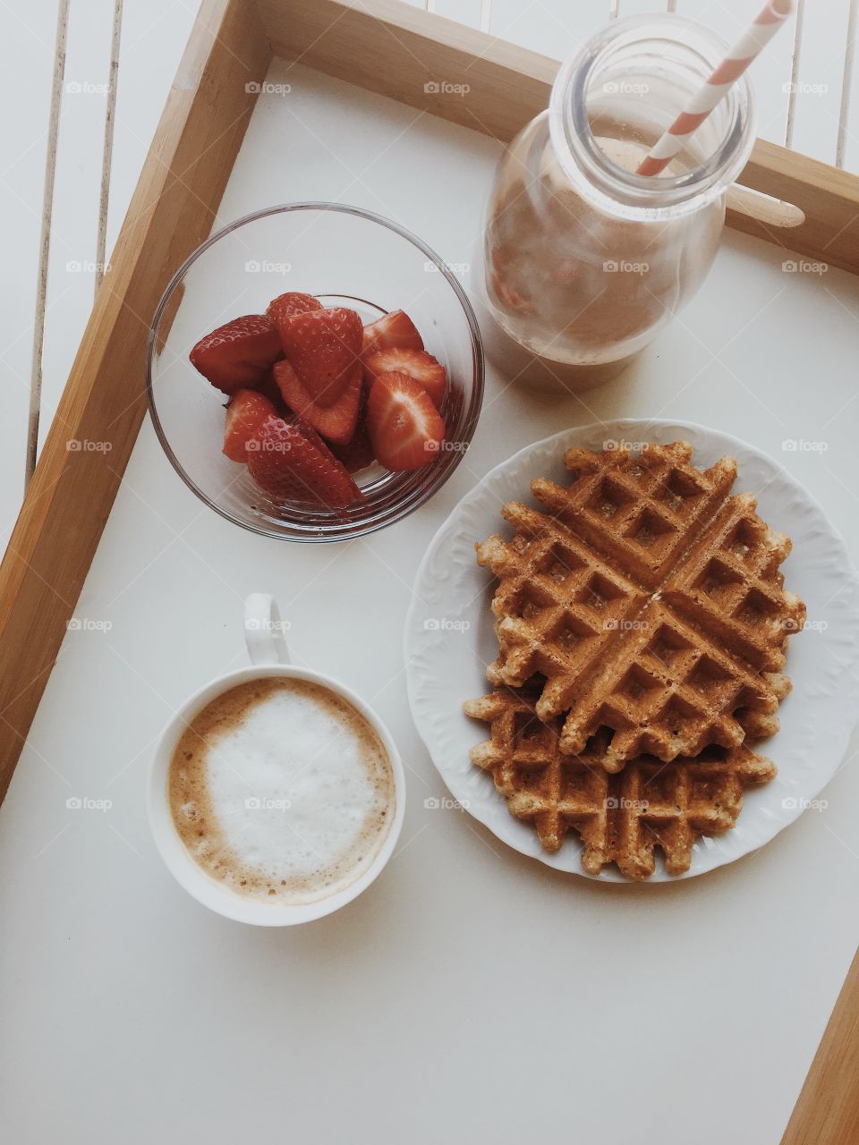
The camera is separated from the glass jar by 19.0 inches.
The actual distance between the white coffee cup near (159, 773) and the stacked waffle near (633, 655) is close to 6.7 inches.
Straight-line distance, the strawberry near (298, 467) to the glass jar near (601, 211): 5.3 inches.
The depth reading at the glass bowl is 22.0 inches.
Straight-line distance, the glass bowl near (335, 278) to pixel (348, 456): 2.8 inches.
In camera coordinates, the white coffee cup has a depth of 19.8 inches.
